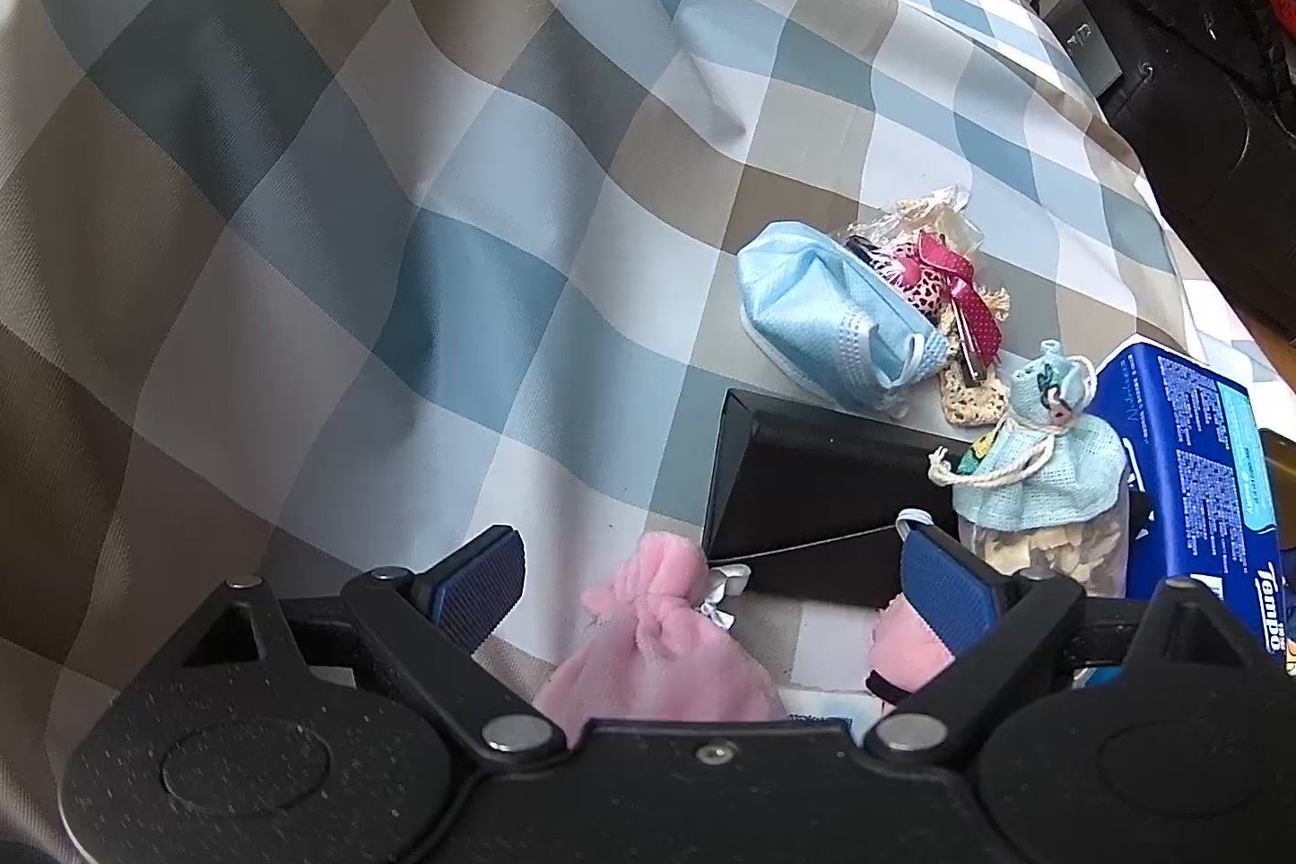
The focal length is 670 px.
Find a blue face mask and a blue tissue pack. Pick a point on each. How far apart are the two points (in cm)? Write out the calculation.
Blue face mask: pixel (843, 335), depth: about 20.1 cm
Blue tissue pack: pixel (1187, 428), depth: about 23.4 cm
Difference across the image: about 16.5 cm
Depth difference = 23.4 - 20.1 = 3.3 cm
Straight-line distance = sqrt(difference across the image^2 + depth difference^2) = sqrt(16.5^2 + 3.3^2) = 16.8 cm
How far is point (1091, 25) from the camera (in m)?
0.874
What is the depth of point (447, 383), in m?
0.210
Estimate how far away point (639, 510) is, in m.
0.226
